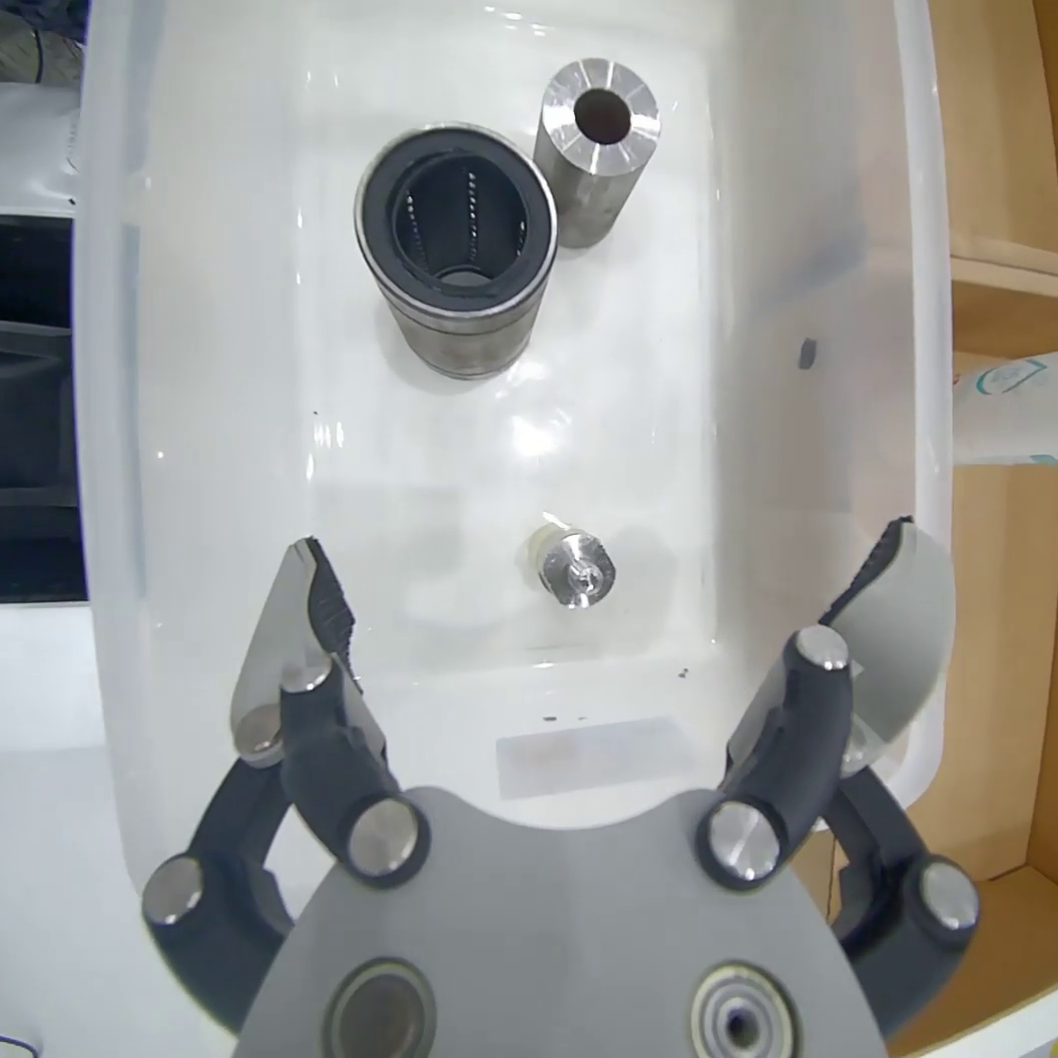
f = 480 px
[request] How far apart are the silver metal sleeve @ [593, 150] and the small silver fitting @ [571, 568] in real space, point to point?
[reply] 5.2 inches
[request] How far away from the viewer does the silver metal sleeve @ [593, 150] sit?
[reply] 5.6 inches
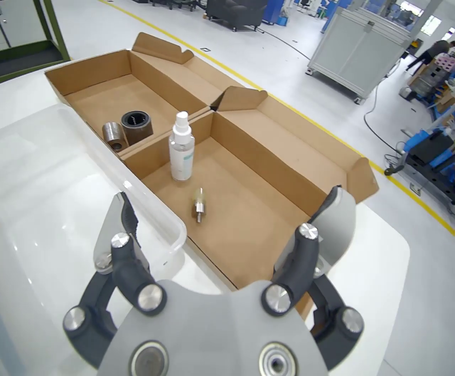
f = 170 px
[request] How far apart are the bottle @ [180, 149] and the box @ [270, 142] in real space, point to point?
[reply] 7.5 inches
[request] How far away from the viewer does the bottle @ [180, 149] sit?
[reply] 10.1 inches
